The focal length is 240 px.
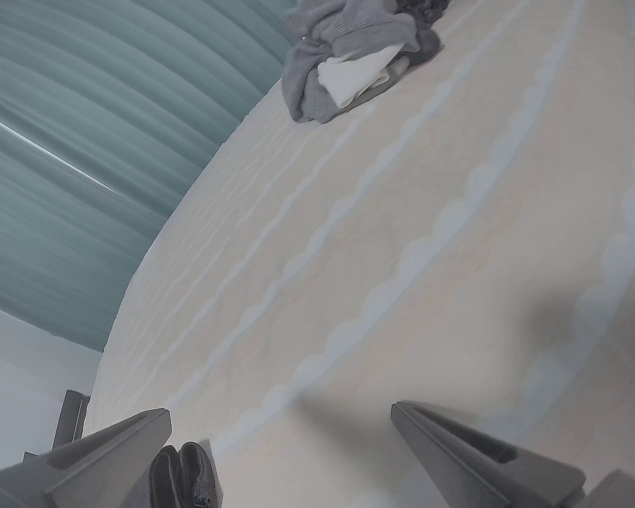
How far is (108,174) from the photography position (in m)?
1.115

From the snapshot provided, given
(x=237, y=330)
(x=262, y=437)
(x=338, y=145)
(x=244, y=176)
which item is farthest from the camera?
(x=244, y=176)

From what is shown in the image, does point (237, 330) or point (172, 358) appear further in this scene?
point (172, 358)

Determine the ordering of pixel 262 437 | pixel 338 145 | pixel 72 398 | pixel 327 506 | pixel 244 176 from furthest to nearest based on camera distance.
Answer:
1. pixel 72 398
2. pixel 244 176
3. pixel 338 145
4. pixel 262 437
5. pixel 327 506

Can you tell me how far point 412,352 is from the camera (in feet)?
0.318

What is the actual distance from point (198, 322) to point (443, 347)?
0.800 ft

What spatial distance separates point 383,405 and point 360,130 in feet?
0.746

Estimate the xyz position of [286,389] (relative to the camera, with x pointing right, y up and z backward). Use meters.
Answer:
(-0.016, -0.077, -0.124)

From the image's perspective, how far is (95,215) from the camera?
3.841 ft

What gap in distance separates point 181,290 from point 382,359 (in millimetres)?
339

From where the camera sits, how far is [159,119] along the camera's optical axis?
111.5 cm

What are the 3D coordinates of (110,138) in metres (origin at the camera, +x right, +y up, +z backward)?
(-1.144, 0.721, -1.034)

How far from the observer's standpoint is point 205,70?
1.096 metres

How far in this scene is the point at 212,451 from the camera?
0.127m

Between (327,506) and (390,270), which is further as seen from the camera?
(390,270)

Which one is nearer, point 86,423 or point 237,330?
point 237,330

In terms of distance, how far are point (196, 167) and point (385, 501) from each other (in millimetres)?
1605

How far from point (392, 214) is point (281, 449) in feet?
0.485

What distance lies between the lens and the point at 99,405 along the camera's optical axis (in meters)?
0.418

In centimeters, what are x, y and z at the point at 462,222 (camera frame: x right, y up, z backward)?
(7.2, 1.7, -11.5)

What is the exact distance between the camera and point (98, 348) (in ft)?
5.241

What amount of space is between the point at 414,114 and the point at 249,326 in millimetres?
218

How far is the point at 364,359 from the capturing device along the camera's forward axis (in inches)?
4.27
